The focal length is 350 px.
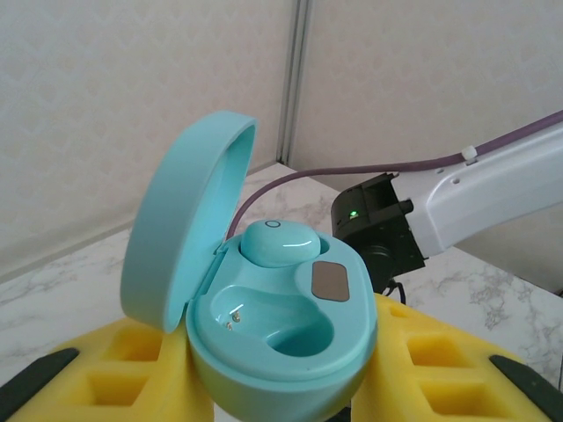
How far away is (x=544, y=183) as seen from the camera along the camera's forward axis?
24.1 cm

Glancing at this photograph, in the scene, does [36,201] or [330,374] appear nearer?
[330,374]

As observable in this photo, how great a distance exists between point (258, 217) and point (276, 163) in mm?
310

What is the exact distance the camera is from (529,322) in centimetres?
57.4

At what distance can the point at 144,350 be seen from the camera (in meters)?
0.068

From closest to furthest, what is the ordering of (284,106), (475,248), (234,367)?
1. (234,367)
2. (475,248)
3. (284,106)

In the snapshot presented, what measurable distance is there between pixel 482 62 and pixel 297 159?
0.512 meters

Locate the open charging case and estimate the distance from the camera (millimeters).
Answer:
[281,338], 69 millimeters

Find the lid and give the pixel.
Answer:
[189, 229]

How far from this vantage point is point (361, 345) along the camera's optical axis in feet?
0.201

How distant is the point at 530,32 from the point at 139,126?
0.698m

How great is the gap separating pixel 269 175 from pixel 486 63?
0.525 metres

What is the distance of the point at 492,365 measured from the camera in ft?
0.193

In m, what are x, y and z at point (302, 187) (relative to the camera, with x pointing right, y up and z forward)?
(0.059, 0.058, 0.871)

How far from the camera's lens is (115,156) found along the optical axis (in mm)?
619

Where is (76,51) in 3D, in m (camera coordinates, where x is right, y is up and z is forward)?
(-0.293, 0.230, 0.493)

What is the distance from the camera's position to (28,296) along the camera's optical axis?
0.509 m

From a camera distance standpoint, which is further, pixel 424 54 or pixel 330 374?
pixel 424 54

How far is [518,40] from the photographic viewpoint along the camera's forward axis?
589 mm
